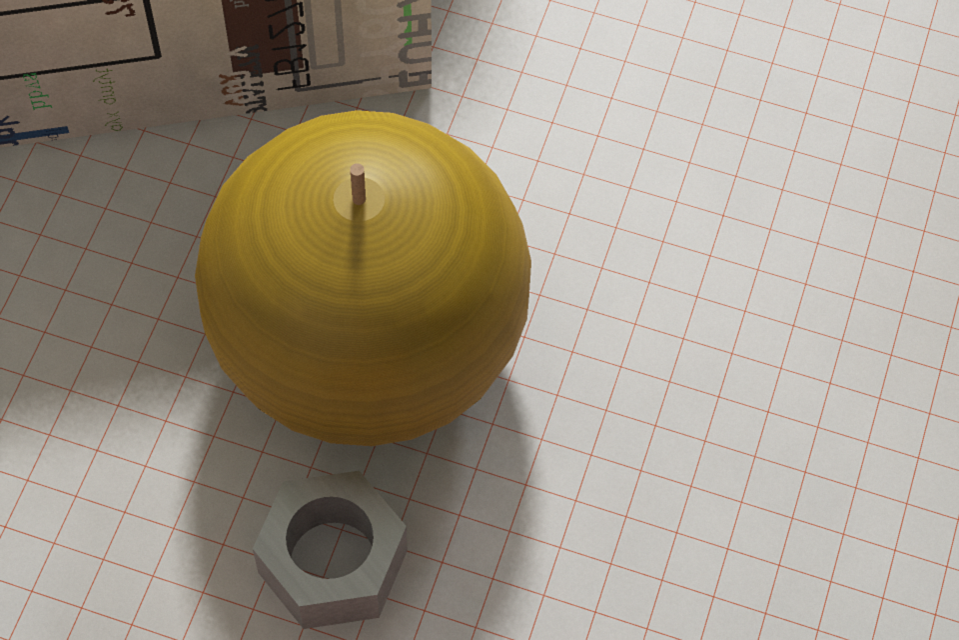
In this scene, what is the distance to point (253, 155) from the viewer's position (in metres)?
0.376

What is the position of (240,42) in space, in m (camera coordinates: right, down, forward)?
(-0.050, -0.058, 0.413)

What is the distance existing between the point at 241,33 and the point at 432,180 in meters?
0.071

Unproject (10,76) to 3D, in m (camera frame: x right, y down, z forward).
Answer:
(-0.097, -0.050, 0.410)

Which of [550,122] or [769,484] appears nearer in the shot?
[769,484]

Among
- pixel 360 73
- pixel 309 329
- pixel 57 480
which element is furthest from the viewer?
pixel 360 73

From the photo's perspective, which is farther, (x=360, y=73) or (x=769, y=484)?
(x=360, y=73)

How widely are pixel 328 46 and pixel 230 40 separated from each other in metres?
0.021

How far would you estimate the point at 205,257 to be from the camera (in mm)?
371

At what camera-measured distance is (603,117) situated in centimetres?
43.9

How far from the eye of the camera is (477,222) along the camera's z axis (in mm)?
364

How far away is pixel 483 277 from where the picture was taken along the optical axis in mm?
363

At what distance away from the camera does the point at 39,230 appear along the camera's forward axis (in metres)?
0.423

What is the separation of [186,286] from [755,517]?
0.128 meters

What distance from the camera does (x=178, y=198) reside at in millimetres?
427

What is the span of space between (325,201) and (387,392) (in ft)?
0.120

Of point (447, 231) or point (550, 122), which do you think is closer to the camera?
point (447, 231)

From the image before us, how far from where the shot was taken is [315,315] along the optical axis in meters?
0.355

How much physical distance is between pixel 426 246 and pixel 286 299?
1.06 inches

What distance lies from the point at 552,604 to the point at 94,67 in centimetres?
14.6

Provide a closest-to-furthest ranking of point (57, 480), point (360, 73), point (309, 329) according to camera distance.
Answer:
point (309, 329)
point (57, 480)
point (360, 73)

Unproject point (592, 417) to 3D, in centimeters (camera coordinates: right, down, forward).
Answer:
(2.3, 2.0, 40.5)

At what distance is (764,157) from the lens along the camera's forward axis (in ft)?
1.427
